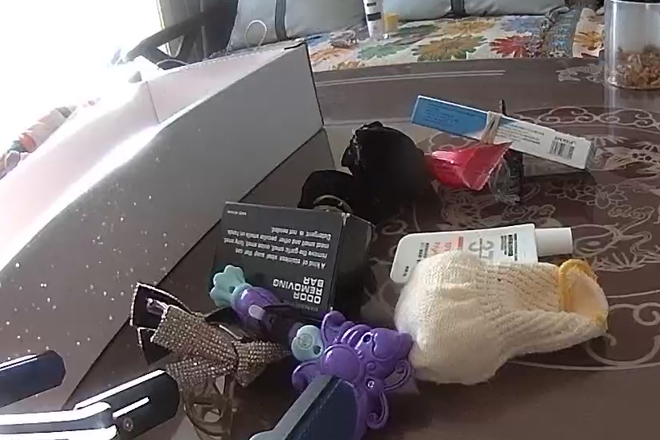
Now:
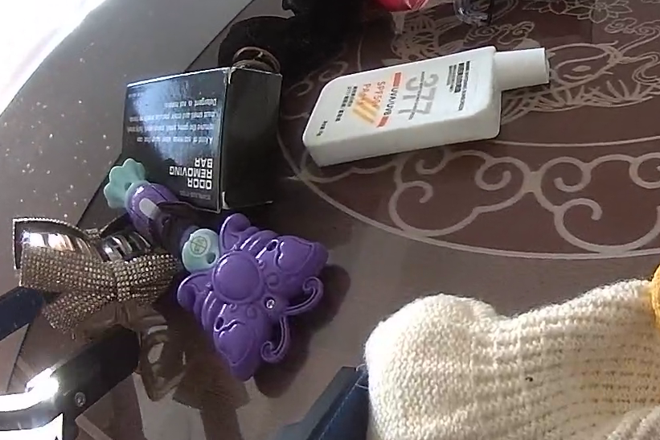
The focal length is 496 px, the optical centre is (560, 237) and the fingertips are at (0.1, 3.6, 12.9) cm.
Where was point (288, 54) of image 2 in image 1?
[360, 207]
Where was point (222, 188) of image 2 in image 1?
[330, 304]
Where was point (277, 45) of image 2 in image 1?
[350, 198]
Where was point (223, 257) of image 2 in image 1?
[327, 349]
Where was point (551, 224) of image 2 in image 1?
[582, 348]
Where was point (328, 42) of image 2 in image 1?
[391, 203]
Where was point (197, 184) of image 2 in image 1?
[304, 298]
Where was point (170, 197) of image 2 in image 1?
[276, 301]
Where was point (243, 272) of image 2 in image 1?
[347, 360]
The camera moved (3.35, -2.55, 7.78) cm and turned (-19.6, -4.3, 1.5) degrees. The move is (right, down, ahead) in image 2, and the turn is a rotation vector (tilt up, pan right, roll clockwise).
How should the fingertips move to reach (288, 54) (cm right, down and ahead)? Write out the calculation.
Same point in image 1: (360, 207)
Lens distortion: too large to triangulate
Estimated depth ≈ 22.6 cm
Right of the camera ≈ -14.7 cm
Down from the camera ≈ -9.9 cm
Offset = (right, down, depth) - fingertips = (-14.7, -9.9, 22.6) - (0.1, 3.6, 12.9) = (-14.8, -13.5, 9.7) cm
Would closing now pinch that exact spot? no
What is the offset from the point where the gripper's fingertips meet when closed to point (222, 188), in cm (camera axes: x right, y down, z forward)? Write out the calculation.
Same point in image 1: (330, 304)
Lens distortion: too large to triangulate
Estimated depth ≈ 16.1 cm
Right of the camera ≈ -13.3 cm
Down from the camera ≈ -1.9 cm
Offset = (right, down, depth) - fingertips = (-13.3, -1.9, 16.1) - (0.1, 3.6, 12.9) = (-13.4, -5.5, 3.2) cm
Would closing now pinch that exact spot? no
